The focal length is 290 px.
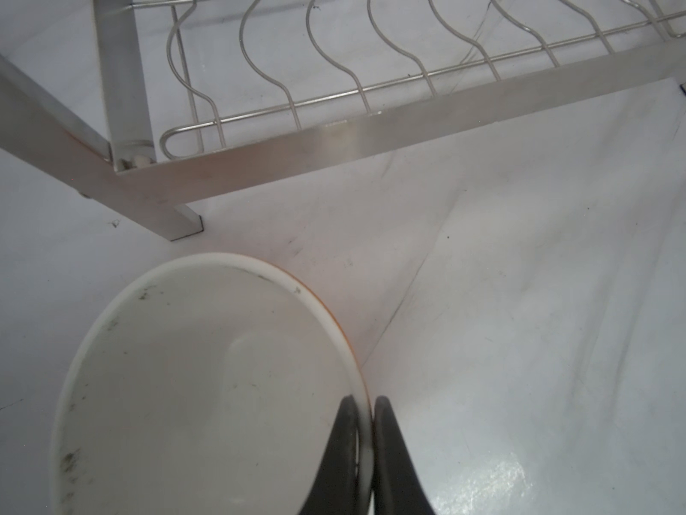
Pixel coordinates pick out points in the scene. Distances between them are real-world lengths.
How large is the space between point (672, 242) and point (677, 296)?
0.034m

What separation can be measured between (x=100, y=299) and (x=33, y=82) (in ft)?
0.392

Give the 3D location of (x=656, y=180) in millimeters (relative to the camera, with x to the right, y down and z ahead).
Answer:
(218, -50, 181)

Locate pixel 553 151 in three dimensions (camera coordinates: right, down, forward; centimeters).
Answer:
(14.7, -6.9, 18.8)

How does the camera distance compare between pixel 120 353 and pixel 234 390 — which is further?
pixel 234 390

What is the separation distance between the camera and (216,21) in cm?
21.3

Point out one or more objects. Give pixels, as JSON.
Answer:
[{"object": "orange bowl", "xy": [207, 379]}]

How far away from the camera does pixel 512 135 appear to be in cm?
19.2

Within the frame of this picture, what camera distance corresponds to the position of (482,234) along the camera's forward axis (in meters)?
0.176

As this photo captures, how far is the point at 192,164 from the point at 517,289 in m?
0.180

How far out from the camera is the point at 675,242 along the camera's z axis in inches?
6.75

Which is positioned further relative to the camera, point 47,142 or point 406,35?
point 406,35

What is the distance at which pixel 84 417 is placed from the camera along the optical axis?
11.6 cm

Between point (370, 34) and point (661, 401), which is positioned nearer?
point (661, 401)

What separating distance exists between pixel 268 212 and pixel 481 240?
0.440 feet

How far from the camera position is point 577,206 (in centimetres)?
17.9

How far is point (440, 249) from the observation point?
0.573ft

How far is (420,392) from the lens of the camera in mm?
157
